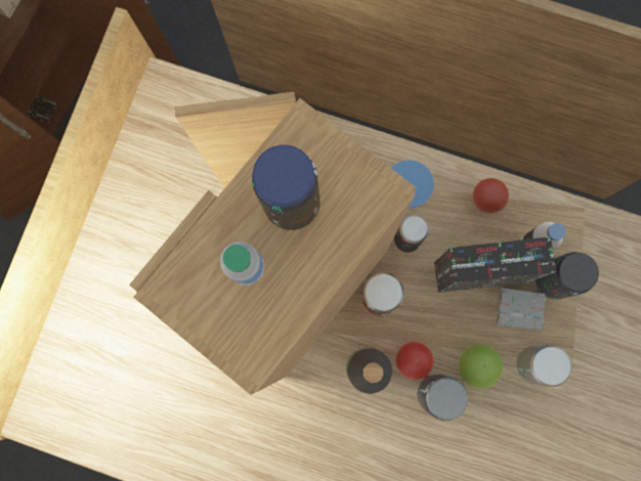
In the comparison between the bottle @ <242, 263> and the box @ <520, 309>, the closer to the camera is the bottle.
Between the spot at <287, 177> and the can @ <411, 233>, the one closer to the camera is the spot at <287, 177>.
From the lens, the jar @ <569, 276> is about 1.29 m away.
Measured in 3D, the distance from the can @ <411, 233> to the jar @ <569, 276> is 0.29 m.
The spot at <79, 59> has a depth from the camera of 2.40 m.
